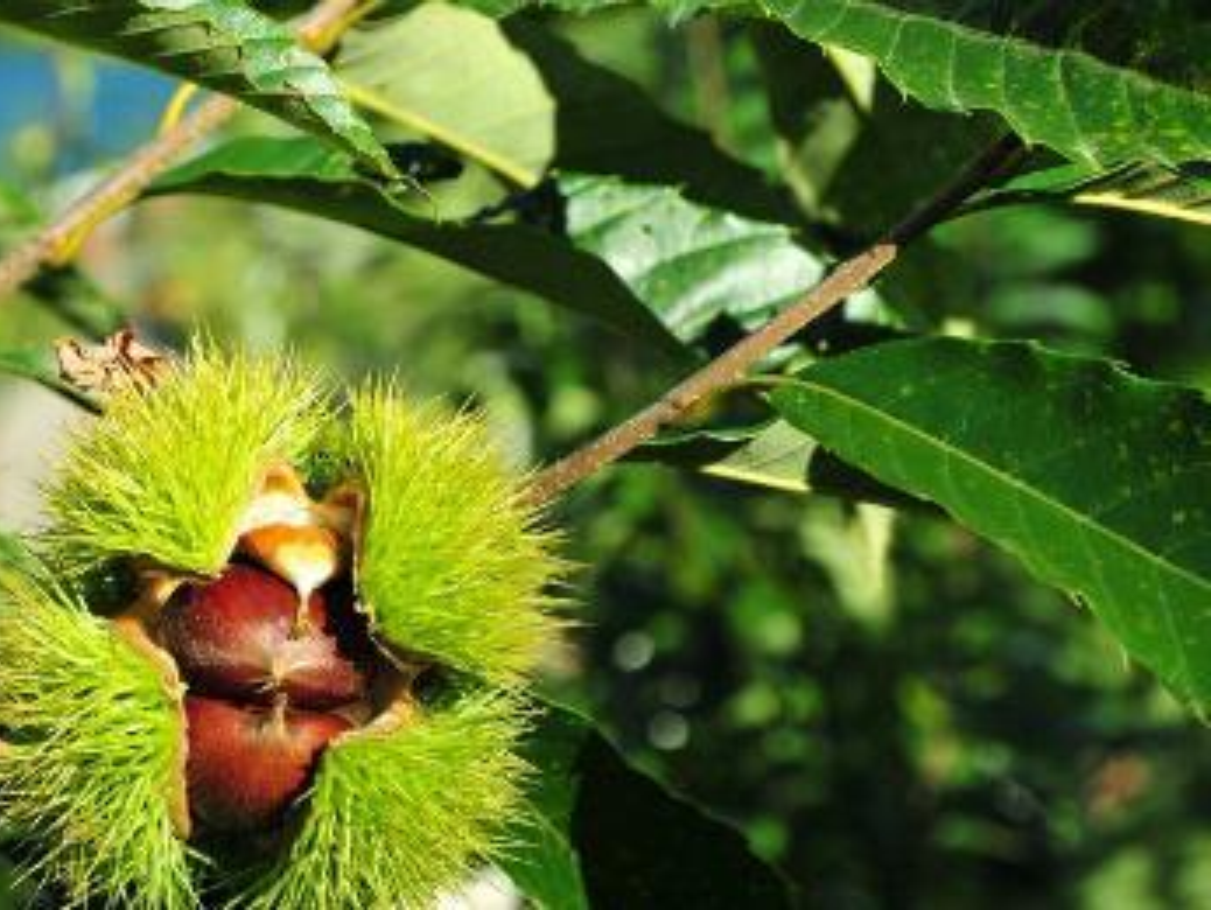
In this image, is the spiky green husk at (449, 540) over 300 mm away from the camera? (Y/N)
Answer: Y
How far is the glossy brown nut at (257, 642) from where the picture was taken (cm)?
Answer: It's about 50.9 cm away.
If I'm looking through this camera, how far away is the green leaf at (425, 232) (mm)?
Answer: 590 mm or so.
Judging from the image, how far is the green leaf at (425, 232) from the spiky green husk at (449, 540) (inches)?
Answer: Around 3.7 in, point to point.
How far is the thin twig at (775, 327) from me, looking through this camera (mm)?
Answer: Close to 538 mm.
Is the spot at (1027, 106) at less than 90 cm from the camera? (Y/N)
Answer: Y
